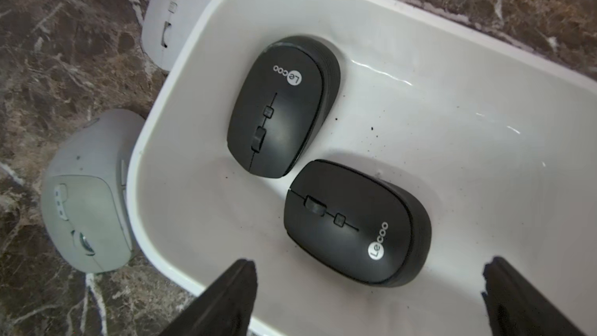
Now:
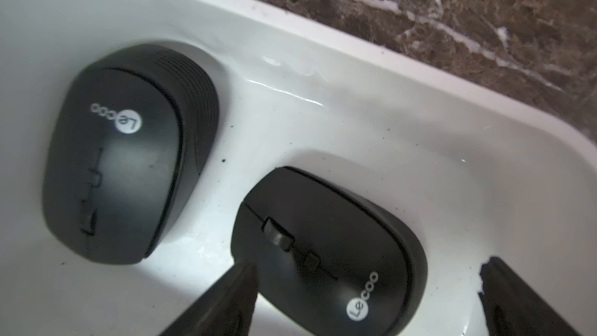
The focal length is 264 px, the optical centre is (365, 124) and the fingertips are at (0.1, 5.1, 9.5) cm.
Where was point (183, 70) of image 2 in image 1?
[323, 52]
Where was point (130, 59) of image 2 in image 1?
[295, 42]
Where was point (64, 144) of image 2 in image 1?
[253, 90]
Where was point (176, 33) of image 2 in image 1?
[320, 30]
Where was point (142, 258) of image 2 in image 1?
[282, 175]
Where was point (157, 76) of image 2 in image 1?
[311, 53]
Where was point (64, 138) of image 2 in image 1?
[253, 86]
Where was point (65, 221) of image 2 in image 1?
[241, 142]
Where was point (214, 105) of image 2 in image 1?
[338, 77]
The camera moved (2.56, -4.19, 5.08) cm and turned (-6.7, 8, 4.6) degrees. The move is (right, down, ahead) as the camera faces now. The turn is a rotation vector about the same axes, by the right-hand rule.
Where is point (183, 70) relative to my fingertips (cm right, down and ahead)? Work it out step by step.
Same point in image 1: (323, 52)
Lens distortion: small
With the camera's turn undone = (323, 52) rotated by (6.7, -8, -4.6) degrees = (274, 20)
Shift in x = 274 − 183 = 91 px
Pixels from centre = 274 − 365 = -91 px
Depth = (focal length × move right − pixels from centre × move ahead) / shift = (264 × 2.56 − (-91) × 5.08) / 91 = (675.84 − (-462.28)) / 91 = 1138.12 / 91 = 12.5 cm
Right of the camera ≈ -8.6 cm
Down from the camera ≈ -2.4 cm
From the fingertips = (right, down, depth) − fingertips = (-8.6, -2.4, 12.5) − (0.1, 5.1, 9.5) = (-8.7, -7.5, 3.0) cm
Between the fingers? no
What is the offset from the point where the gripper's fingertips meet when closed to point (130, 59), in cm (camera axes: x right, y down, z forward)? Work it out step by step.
Same point in image 1: (295, 42)
Lens distortion: small
With the camera's turn undone = (295, 42) rotated by (6.7, -8, -4.6) degrees = (241, 9)
Shift in x = 241 − 130 = 111 px
Pixels from centre = 241 − 365 = -124 px
Depth = (focal length × move right − pixels from centre × move ahead) / shift = (264 × 2.56 − (-124) × 5.08) / 111 = (675.84 − (-629.92)) / 111 = 1305.76 / 111 = 11.8 cm
Right of the camera ≈ -10.5 cm
Down from the camera ≈ -2.7 cm
From the fingertips = (right, down, depth) − fingertips = (-10.5, -2.7, 11.8) − (0.1, 5.1, 9.5) = (-10.6, -7.8, 2.3) cm
Between the fingers? no
